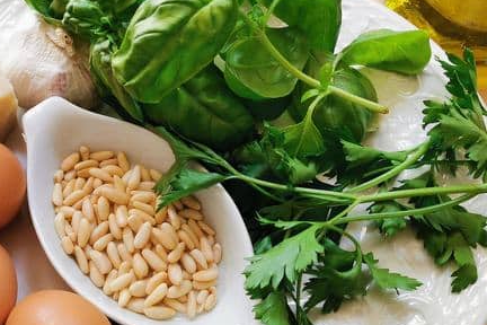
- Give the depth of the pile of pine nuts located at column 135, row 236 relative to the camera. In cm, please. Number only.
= 48.4
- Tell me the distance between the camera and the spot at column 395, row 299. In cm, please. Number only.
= 46.2
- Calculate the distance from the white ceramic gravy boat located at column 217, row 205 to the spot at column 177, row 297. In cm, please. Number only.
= 4.5
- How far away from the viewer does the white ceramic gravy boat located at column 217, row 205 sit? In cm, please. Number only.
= 48.1
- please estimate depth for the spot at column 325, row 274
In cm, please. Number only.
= 45.1
